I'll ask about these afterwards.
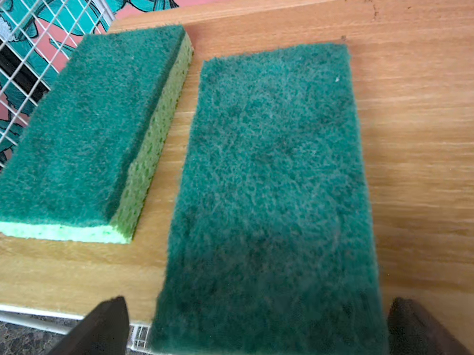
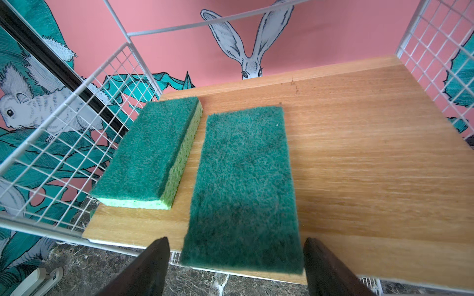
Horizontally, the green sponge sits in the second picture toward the left.
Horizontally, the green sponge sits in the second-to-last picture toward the left.
